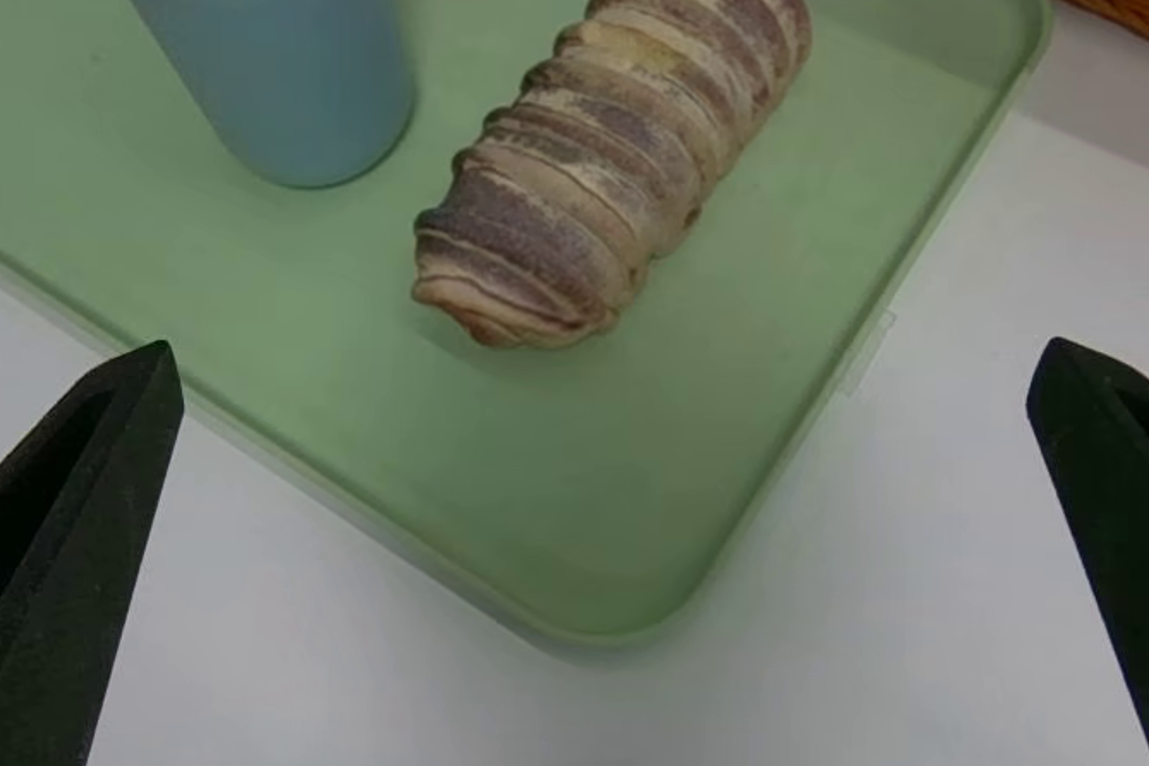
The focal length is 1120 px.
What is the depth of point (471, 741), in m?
0.304
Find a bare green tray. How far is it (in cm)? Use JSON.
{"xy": [553, 471], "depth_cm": 32.7}
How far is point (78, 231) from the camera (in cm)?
38.1
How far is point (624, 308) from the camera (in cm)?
33.1
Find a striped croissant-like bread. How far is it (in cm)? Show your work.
Position in the image: (591, 165)
Endpoints: (527, 75), (696, 215)
Size in pixels = √((696 - 527)² + (215 - 75)²) = 219 px
Actual size ≈ 6.6 cm
Depth = focal length × actual size / size in pixels = 1120 × 6.6 / 219 = 33.8 cm
